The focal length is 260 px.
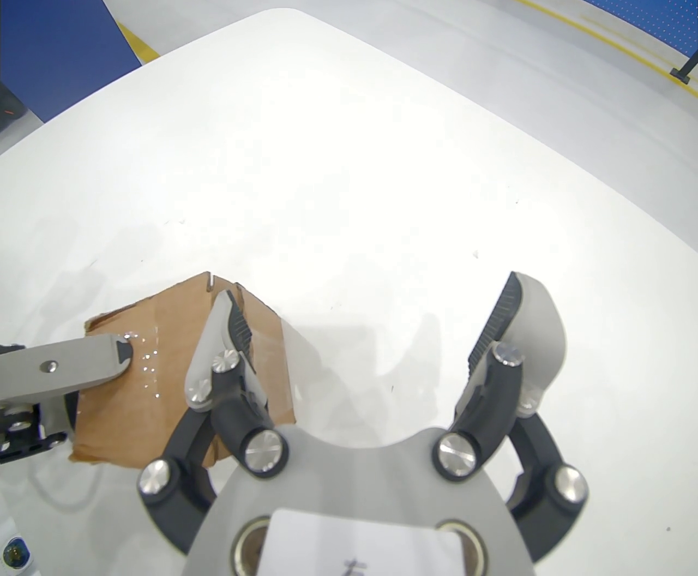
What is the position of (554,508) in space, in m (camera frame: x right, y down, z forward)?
(0.045, 0.054, 0.057)

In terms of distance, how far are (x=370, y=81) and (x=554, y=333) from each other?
385mm

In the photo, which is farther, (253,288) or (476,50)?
(476,50)

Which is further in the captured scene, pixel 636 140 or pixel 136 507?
pixel 636 140

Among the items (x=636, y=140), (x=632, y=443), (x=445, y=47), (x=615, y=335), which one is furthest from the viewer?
(x=445, y=47)

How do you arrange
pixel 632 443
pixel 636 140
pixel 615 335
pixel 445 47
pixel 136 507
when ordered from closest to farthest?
pixel 136 507 < pixel 632 443 < pixel 615 335 < pixel 636 140 < pixel 445 47

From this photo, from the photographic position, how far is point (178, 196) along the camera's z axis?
0.257 m

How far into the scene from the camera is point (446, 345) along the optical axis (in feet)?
0.689

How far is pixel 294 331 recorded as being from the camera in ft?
0.685

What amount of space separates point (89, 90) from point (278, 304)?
4.420 ft

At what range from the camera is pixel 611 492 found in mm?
171

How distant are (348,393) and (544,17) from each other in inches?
116.83

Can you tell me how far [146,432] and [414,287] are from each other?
0.646ft

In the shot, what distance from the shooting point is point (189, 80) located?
33.5 centimetres

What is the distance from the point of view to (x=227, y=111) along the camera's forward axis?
12.23 inches

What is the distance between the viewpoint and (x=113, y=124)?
299 millimetres

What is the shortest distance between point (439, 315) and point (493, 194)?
0.147 metres

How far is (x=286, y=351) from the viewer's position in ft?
0.663

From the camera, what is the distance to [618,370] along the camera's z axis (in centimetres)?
20.6

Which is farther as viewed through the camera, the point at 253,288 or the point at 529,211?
the point at 529,211

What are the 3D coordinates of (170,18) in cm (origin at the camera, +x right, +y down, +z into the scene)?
(-137.0, -184.0, 167.0)

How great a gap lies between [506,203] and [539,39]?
2326 millimetres

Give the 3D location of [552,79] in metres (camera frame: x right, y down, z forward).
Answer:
(1.124, -1.149, 1.476)
